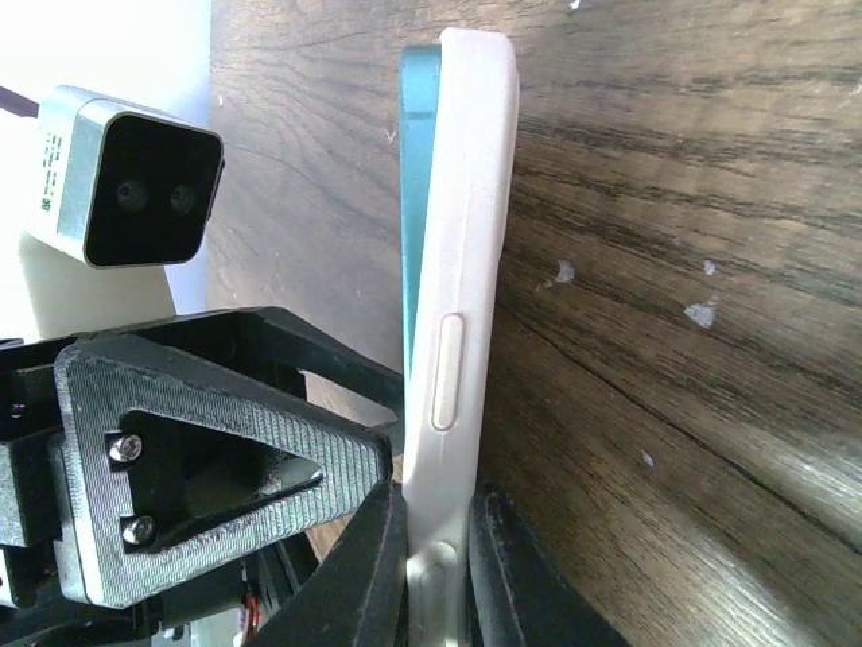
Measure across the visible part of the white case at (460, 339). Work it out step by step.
Actual span ≈ 1.1 cm
Endpoints: (415, 335), (489, 342)
Span in the image = √((489 − 415)² + (342 − 335)²) = 74 px
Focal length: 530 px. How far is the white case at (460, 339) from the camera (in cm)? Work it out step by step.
Distance = focal length × actual span / span in the image = 530 × 1.1 / 74 = 7.9 cm
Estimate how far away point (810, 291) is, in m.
0.077
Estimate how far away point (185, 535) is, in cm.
13.0
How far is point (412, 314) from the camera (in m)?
0.085
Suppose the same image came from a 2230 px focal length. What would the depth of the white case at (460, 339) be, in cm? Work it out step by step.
Distance = focal length × actual span / span in the image = 2230 × 1.1 / 74 = 33.1 cm
